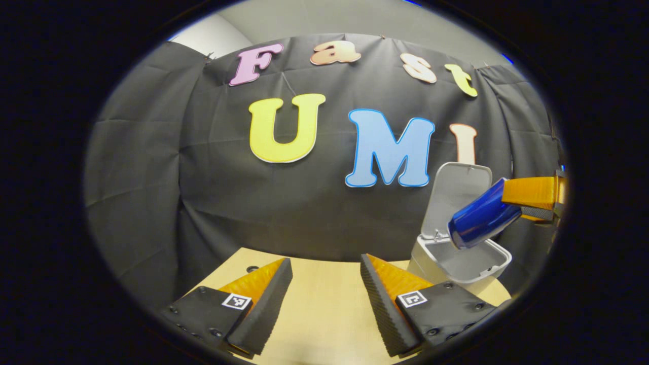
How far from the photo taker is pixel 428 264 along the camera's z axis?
0.25 metres

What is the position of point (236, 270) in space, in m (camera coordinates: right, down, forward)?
(-0.372, 0.409, 0.532)

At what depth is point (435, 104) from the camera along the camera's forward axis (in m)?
0.52

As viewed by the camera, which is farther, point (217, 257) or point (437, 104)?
point (217, 257)

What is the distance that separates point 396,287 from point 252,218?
68.5 cm

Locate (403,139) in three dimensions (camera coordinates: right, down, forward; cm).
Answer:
(31.8, -21.2, 55.7)

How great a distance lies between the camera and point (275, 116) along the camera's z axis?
0.59 m

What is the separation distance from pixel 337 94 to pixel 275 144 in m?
0.35

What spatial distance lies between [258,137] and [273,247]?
54.8 centimetres

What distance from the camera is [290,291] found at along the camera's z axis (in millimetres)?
458

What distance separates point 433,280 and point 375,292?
26.7cm

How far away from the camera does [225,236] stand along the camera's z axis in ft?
2.24

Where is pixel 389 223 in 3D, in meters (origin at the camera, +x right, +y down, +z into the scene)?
(0.273, 0.170, 0.611)

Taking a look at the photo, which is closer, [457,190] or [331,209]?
[457,190]

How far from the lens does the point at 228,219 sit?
66.7 cm

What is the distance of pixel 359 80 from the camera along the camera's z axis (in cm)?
54.3

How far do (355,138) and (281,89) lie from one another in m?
0.41

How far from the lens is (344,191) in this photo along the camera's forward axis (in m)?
0.61

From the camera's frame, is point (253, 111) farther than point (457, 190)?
Yes

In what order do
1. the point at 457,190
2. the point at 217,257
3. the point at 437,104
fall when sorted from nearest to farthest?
the point at 457,190 < the point at 437,104 < the point at 217,257

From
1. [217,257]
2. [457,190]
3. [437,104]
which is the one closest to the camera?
[457,190]

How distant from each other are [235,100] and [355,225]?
0.85 m

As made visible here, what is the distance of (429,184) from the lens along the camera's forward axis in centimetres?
57.7
